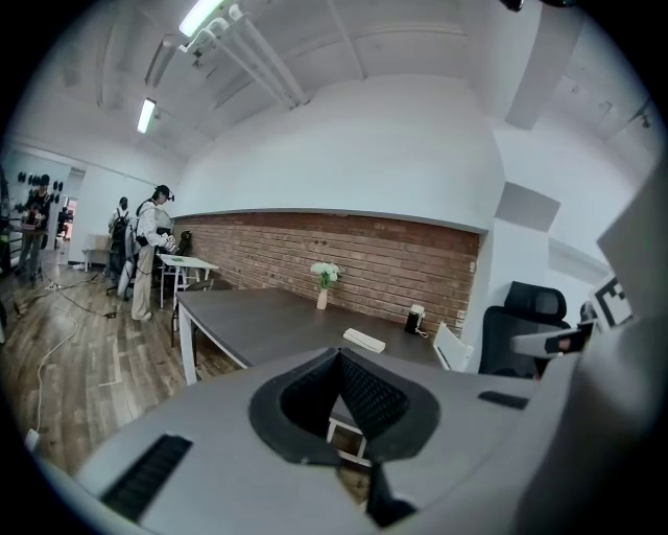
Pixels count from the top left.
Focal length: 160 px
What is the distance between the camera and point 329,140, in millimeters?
1094 millimeters

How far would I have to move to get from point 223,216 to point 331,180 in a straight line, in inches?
64.5 inches

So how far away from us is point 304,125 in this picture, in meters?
1.219 meters

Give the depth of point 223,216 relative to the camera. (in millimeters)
1795 millimeters

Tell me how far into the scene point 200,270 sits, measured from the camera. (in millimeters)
1559 millimeters

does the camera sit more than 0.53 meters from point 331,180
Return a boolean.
True

